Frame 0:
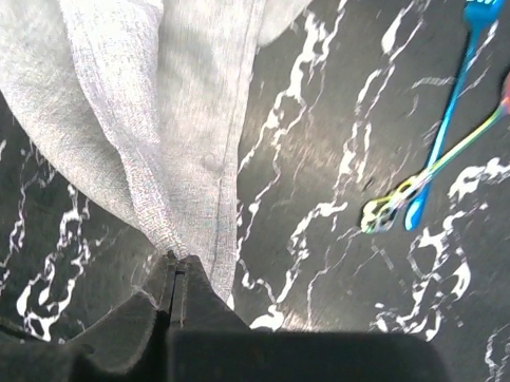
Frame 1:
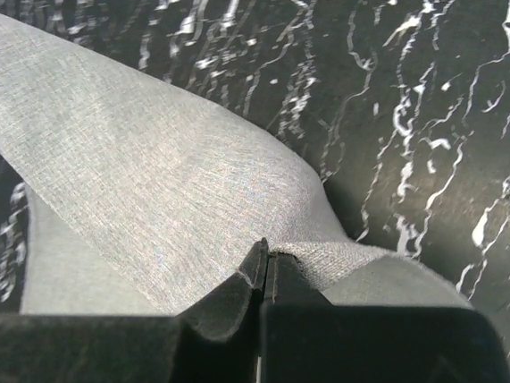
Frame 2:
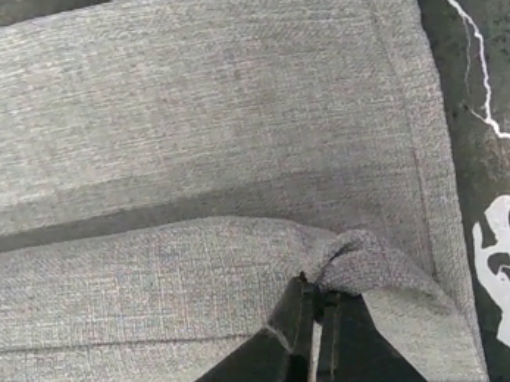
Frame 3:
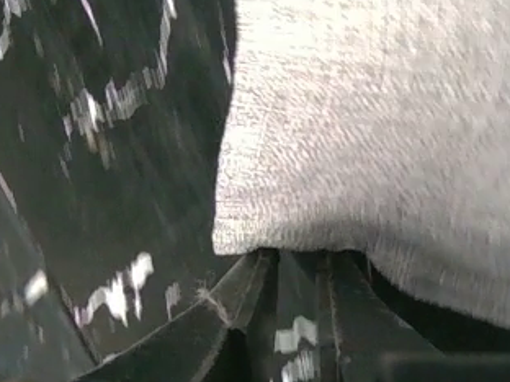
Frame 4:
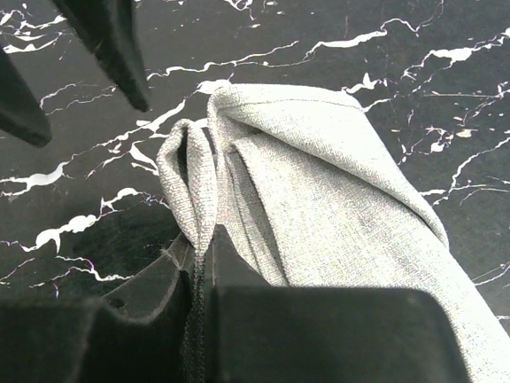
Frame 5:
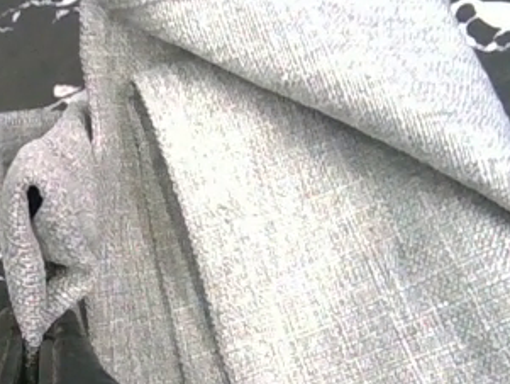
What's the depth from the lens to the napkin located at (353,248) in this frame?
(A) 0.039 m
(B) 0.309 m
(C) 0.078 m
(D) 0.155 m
D
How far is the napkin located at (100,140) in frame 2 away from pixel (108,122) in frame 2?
0.006 m
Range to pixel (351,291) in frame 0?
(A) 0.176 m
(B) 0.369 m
B
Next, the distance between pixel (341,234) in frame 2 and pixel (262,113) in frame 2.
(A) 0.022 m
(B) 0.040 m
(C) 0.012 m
B
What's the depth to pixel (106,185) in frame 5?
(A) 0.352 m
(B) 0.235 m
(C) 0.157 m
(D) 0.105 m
C
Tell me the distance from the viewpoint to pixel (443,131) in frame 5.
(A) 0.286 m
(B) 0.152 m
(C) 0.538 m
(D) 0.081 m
B
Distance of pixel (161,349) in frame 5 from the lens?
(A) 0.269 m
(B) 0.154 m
B
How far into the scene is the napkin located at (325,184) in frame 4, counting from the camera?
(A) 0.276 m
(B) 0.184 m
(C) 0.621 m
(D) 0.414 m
B
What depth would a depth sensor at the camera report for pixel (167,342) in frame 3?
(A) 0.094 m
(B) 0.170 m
A
